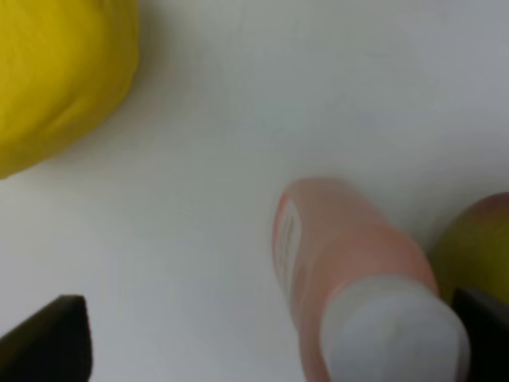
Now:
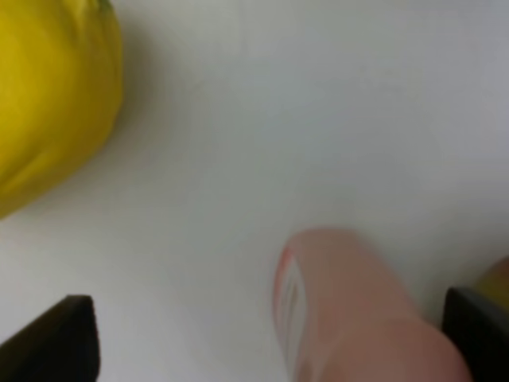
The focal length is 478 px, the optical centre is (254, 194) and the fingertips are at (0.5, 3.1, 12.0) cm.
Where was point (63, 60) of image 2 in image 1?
[93, 21]
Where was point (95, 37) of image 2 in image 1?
[118, 2]
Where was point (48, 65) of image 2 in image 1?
[82, 25]
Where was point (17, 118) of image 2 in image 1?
[58, 70]
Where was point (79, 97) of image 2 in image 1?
[106, 53]
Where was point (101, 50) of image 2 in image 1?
[122, 14]
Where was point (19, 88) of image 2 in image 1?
[58, 44]
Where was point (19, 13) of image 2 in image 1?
out of view
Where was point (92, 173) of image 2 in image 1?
[108, 131]
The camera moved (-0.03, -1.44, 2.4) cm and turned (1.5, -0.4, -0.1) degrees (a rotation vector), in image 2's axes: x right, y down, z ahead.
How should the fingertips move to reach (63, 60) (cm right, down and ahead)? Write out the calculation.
Same point in image 1: (93, 21)
Lens distortion: small
Without the rotation = (93, 21) rotated by (-1.5, 0.4, 0.1) degrees = (98, 35)
Shift in x = 98 − 63 = 35 px
Pixels from centre = 98 − 254 = -156 px
Depth = (focal length × move right − pixels from centre × move ahead) ÷ shift = (478 × (-0.03) − (-156) × 2.4) ÷ 35 = (-14.34 − (-374.4)) ÷ 35 = 360.06 ÷ 35 = 10.3 cm
Right of the camera = (x − centre x) × depth ÷ focal length = (63 − 254) × 10.3 ÷ 478 = -4.1 cm
Down from the camera = (y − centre y) × depth ÷ focal length = (60 − 194) × 10.3 ÷ 478 = -2.9 cm
Offset = (right, down, depth) − fingertips = (-4.1, -2.9, 10.3) − (0.5, 3.1, 12.0) = (-4.6, -6.0, -1.7) cm
Would the fingertips close on that exact spot? no
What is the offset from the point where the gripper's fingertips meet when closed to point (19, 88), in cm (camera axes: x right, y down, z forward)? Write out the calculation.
Same point in image 1: (58, 44)
Lens distortion: small
Without the rotation = (58, 44) rotated by (-1.5, 0.4, 0.1) degrees = (64, 58)
Shift in x = 64 − 19 = 45 px
Pixels from centre = 64 − 254 = -190 px
Depth = (focal length × move right − pixels from centre × move ahead) ÷ shift = (478 × (-0.03) − (-190) × 2.4) ÷ 45 = (-14.34 − (-456)) ÷ 45 = 441.66 ÷ 45 = 9.8 cm
Right of the camera = (x − centre x) × depth ÷ focal length = (19 − 254) × 9.8 ÷ 478 = -4.8 cm
Down from the camera = (y − centre y) × depth ÷ focal length = (88 − 194) × 9.8 ÷ 478 = -2.2 cm
Offset = (right, down, depth) − fingertips = (-4.8, -2.2, 9.8) − (0.5, 3.1, 12.0) = (-5.3, -5.3, -2.2) cm
Would the fingertips close on that exact spot? no
